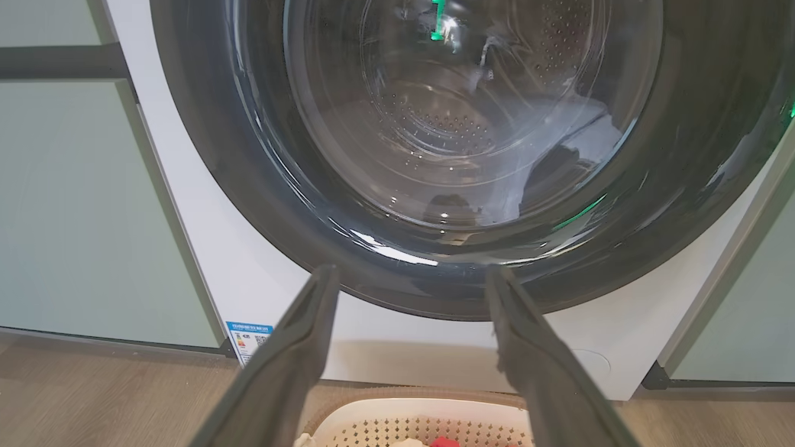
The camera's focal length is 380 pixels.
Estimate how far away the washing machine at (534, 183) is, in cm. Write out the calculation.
Actual size ~ 54.5 cm
Opposite edges: (166, 183), (757, 183)
Size in pixels = 757 - 166 = 591 px
Distance from the camera = focal length * actual size / size in pixels = 380 * 54.5 / 591 = 35.0 cm
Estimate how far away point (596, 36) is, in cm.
29.7
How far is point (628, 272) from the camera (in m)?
0.357
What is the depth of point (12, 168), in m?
0.399
